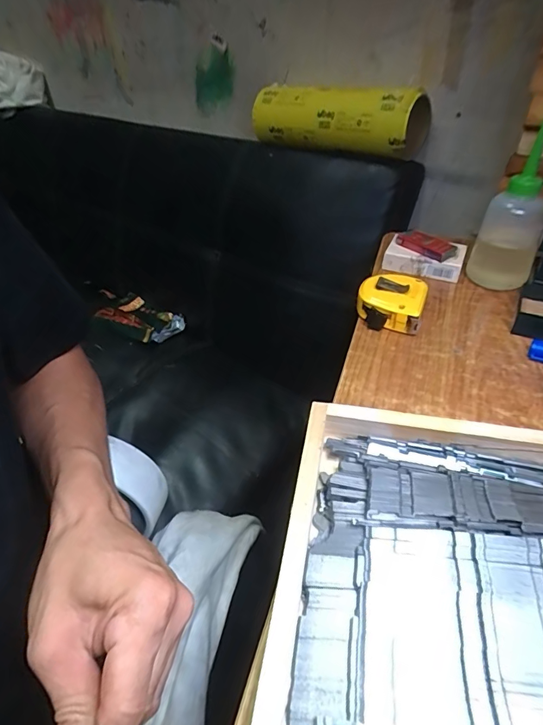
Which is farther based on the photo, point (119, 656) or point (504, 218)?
point (504, 218)

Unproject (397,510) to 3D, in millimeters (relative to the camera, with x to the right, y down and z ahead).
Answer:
(77, 89, 252)

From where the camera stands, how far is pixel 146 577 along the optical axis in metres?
0.213

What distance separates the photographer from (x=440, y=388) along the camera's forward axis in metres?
0.363

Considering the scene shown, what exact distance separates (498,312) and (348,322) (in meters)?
0.376

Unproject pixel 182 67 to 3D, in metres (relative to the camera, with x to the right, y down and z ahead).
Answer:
(-0.218, -0.724, 1.019)

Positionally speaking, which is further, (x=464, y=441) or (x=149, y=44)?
(x=149, y=44)

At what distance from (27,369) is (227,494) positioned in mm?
431

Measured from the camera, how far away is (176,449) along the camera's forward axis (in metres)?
0.763

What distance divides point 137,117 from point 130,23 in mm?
230

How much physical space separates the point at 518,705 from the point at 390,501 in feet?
0.341

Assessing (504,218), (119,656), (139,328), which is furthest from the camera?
(139,328)

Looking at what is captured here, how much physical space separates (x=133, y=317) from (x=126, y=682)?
3.124ft

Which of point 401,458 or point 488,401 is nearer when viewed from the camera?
point 401,458

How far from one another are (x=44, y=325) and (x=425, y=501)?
325mm

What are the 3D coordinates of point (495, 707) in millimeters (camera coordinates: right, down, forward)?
(100, 154, 186)

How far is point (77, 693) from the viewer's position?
20.3 centimetres

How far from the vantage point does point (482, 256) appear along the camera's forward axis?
1.577 ft

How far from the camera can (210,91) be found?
98.8cm

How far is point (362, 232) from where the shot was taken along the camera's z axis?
0.772 metres

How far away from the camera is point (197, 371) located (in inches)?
37.30

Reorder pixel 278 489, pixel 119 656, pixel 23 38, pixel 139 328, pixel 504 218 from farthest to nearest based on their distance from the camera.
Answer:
pixel 23 38, pixel 139 328, pixel 278 489, pixel 504 218, pixel 119 656

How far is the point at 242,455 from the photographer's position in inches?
29.51
